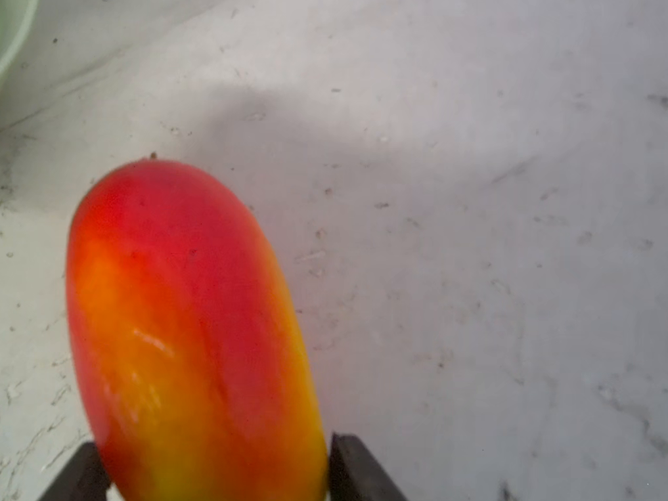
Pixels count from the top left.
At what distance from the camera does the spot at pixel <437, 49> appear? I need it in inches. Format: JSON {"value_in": 5.0}
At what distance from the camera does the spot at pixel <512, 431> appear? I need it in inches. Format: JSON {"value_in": 4.8}
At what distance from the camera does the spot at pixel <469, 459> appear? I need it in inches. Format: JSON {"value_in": 4.8}
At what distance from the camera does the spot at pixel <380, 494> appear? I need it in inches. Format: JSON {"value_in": 3.2}
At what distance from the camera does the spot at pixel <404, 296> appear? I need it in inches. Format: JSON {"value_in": 4.8}
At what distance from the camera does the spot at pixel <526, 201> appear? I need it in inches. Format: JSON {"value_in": 4.9}
